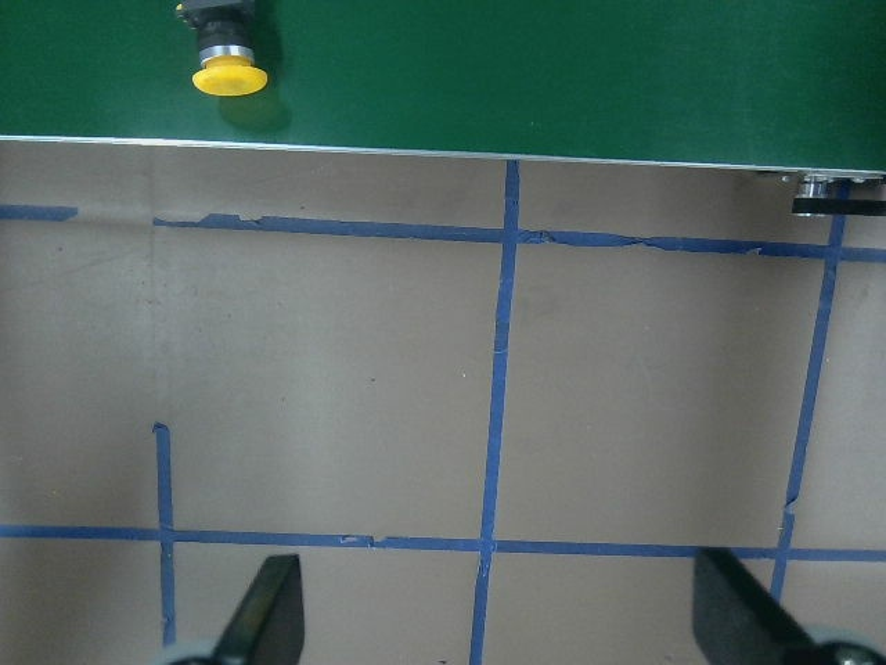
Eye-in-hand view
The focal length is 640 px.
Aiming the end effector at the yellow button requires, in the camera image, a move up.
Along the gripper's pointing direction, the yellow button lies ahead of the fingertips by 0.203 meters.
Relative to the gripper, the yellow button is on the left.
